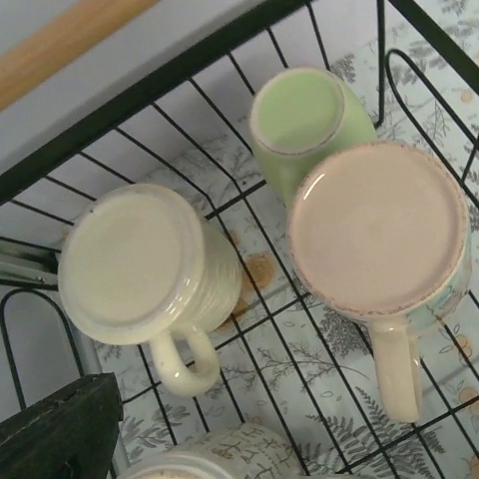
Does 9.6 cm of forward motion undershoot the green mug at (310, 122), in terms of where the gripper's fingertips end up? Yes.
The green mug at (310, 122) is the goal: which vertical direction on screen gets the painted mug at (378, 215) there? Up.
Which lateral direction in the image, right or left, should the painted mug at (378, 215) be shifted to align with the gripper? Left.
Does a forward translation of 6 cm carry the gripper's fingertips past the point level with the painted mug at (378, 215)? No.
